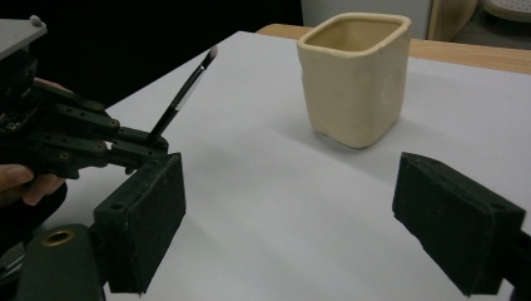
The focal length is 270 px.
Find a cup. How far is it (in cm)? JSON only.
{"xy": [356, 75], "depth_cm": 21.8}
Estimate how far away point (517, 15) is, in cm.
134.2
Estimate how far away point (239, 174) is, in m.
0.299
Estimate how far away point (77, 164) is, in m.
0.198
